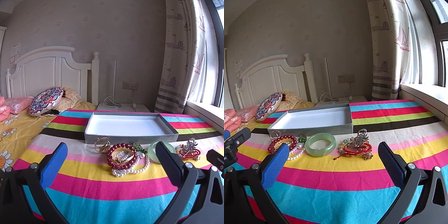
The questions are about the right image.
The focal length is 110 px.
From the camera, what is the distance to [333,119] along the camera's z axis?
393 millimetres

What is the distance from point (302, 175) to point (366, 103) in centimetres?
41.7

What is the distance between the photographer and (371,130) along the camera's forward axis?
0.975 ft

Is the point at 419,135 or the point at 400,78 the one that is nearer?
the point at 419,135

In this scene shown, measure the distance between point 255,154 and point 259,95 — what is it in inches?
54.87

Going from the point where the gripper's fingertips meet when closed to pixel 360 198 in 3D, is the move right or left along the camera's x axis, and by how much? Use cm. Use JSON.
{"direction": "right", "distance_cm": 4.1}

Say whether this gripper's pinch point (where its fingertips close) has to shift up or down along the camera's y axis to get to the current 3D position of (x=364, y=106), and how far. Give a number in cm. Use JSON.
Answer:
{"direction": "up", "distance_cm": 6.7}

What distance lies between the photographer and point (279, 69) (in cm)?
109.8

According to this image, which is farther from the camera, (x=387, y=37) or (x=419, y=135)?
(x=387, y=37)

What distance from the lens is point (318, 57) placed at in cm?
104.7

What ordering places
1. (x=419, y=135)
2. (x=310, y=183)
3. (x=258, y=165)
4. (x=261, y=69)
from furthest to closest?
1. (x=261, y=69)
2. (x=419, y=135)
3. (x=310, y=183)
4. (x=258, y=165)

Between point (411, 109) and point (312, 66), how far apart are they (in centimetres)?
104.4

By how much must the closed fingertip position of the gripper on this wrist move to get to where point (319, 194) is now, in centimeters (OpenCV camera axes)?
(-2.6, 10.1, 1.0)

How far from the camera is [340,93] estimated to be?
1183mm

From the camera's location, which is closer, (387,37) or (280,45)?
(387,37)

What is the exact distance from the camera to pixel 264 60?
104.4 centimetres

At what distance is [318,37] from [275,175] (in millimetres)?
1264

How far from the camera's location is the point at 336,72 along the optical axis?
1.101m

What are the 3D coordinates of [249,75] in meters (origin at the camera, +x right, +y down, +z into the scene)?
(-1.313, -0.571, 1.138)

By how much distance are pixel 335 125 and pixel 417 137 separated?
0.237 meters

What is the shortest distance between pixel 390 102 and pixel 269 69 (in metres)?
1.385

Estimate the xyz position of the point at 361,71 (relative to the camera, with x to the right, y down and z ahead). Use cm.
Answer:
(27.9, -43.5, 107.0)

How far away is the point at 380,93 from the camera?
31.91 inches

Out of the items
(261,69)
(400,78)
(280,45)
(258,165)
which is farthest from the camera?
(261,69)

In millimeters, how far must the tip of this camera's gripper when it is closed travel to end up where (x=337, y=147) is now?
131

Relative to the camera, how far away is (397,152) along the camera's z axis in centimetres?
20.0

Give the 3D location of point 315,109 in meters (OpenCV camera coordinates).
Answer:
(-0.088, -0.013, 0.459)
